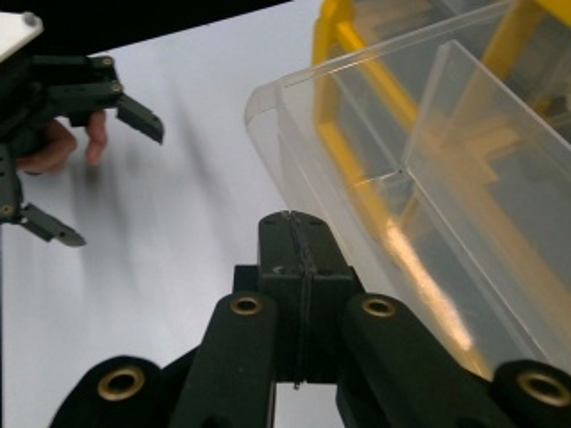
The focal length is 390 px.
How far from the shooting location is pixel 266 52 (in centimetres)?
44.1

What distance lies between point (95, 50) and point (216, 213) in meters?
0.371

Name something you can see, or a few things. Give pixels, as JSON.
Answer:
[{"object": "clear drawer", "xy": [429, 170]}]

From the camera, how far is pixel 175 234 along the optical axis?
12.72 inches

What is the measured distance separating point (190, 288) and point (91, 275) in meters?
0.084

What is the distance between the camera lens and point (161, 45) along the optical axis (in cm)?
45.4

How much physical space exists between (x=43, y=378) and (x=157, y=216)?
14.9cm

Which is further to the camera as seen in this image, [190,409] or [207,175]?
[207,175]

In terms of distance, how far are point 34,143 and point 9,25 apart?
0.106 meters

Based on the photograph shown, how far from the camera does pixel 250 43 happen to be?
450 mm

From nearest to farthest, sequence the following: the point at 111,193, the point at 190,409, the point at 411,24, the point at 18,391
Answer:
the point at 190,409, the point at 411,24, the point at 18,391, the point at 111,193

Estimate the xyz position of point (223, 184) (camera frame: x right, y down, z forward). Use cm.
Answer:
(-5.6, -2.7, 34.9)

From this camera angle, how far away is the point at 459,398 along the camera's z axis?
0.051 m

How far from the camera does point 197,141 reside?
0.375 metres

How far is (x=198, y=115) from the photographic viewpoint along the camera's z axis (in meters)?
0.393

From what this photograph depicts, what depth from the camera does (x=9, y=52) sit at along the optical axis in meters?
0.198

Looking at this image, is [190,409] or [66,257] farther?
[66,257]

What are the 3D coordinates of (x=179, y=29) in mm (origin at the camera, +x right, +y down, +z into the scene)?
(-154, -267, 546)
